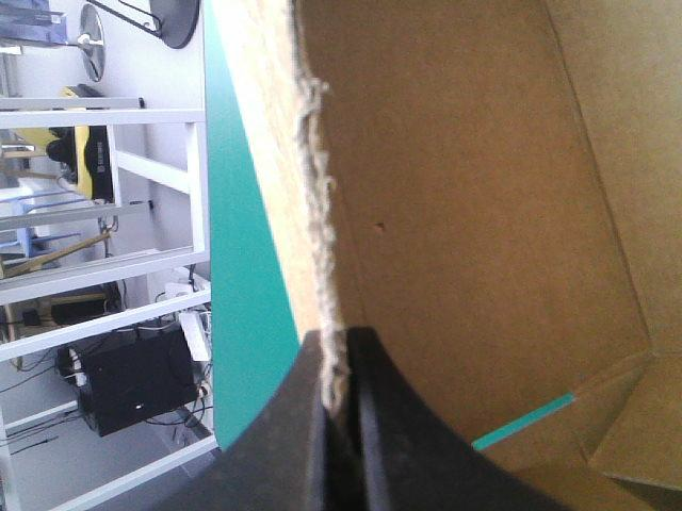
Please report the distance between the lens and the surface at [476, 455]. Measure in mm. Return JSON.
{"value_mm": 70}
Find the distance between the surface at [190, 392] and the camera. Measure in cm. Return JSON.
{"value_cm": 238.8}
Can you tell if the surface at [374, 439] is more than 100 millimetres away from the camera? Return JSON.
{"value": false}
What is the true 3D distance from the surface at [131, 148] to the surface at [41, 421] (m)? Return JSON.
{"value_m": 1.449}
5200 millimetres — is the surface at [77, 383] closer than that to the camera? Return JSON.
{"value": true}
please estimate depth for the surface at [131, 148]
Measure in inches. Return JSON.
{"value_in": 115.4}
